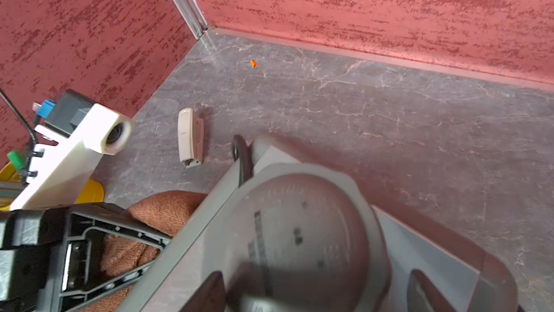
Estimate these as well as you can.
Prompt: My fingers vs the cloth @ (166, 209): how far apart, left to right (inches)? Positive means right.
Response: -4.4

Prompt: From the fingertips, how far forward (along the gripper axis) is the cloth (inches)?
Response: 4.1

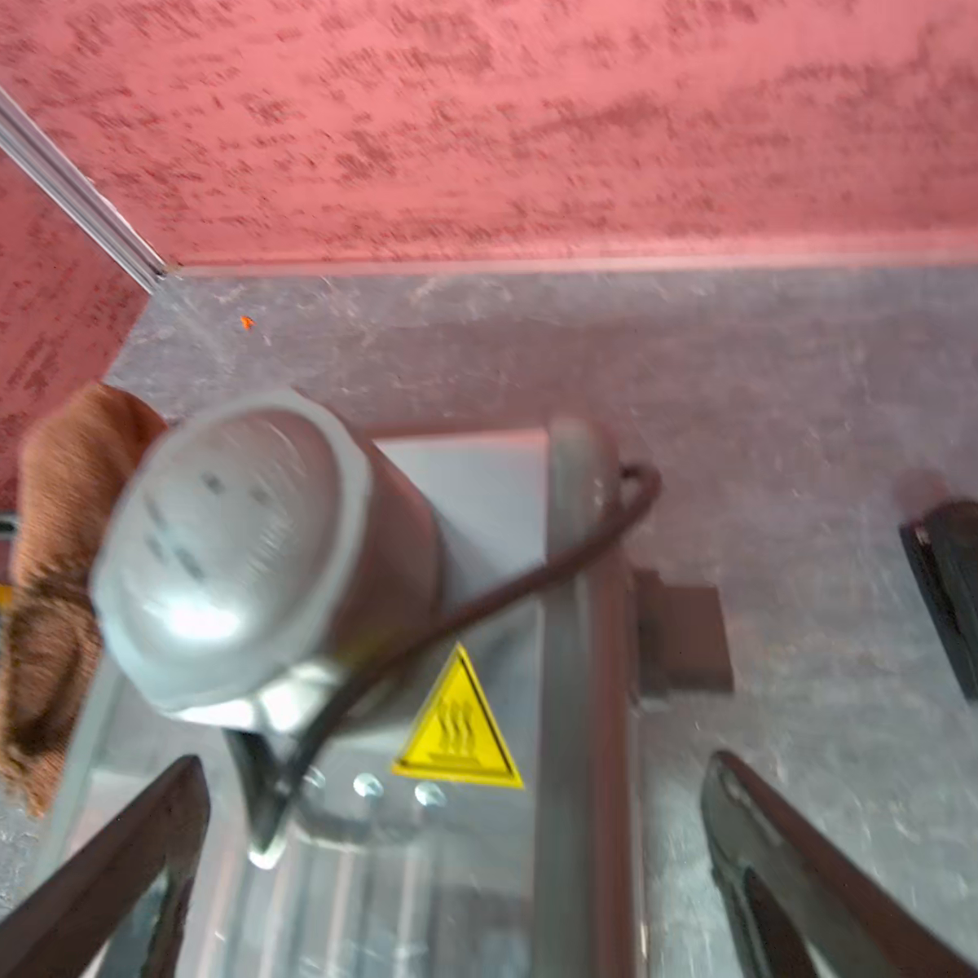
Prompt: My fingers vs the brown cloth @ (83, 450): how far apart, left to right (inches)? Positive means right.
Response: -5.0

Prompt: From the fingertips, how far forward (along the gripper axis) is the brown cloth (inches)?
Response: 4.3

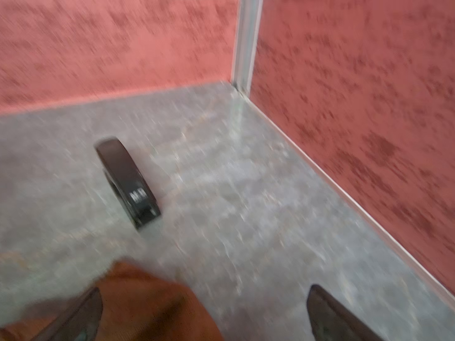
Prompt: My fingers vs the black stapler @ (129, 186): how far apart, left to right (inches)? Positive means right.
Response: -2.9

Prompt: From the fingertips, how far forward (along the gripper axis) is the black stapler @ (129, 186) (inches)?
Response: 4.9

